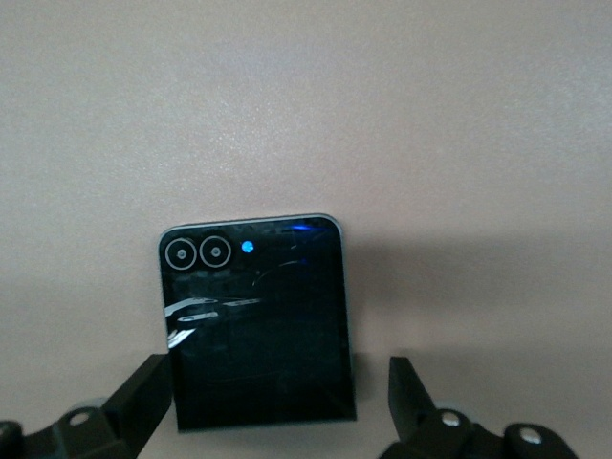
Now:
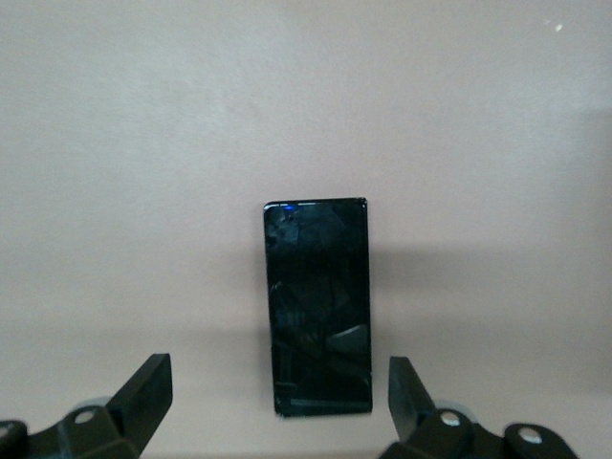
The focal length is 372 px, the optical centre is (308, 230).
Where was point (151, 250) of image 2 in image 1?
[87, 321]
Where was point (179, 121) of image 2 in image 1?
[107, 108]
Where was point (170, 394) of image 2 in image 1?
on the gripper
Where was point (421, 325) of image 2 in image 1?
[553, 405]
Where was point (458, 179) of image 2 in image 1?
[590, 143]
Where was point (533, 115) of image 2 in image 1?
out of view
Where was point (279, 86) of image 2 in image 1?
[263, 27]
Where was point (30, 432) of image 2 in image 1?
on the gripper
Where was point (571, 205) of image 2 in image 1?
out of view
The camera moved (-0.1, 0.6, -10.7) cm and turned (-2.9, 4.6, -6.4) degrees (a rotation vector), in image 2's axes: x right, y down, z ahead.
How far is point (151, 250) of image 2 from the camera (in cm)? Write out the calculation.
In image 1: (87, 321)
Lens distortion: small
With the camera's turn undone = (87, 321) rotated by (2.9, -4.6, 6.4) degrees = (39, 278)
Disparity in x = 39 - 151 = -112 px
Pixels from centre = 39 - 308 = -269 px
Depth = (focal length × move right - pixels from centre × move ahead) / disparity = (372 × (-0.1) - (-269) × (-10.7)) / (-112) = (-37.2 - 2878.3) / (-112) = -2915.5 / (-112) = 26.0 cm
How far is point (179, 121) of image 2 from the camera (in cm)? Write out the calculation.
In image 1: (107, 108)
Lens distortion: small
With the camera's turn undone = (107, 108) rotated by (2.9, -4.6, 6.4) degrees = (79, 55)
Disparity in x = 79 - 179 = -100 px
Pixels from centre = 79 - 308 = -229 px
Depth = (focal length × move right - pixels from centre × move ahead) / disparity = (372 × (-0.1) - (-229) × (-10.7)) / (-100) = (-37.2 - 2450.3) / (-100) = -2487.5 / (-100) = 24.9 cm
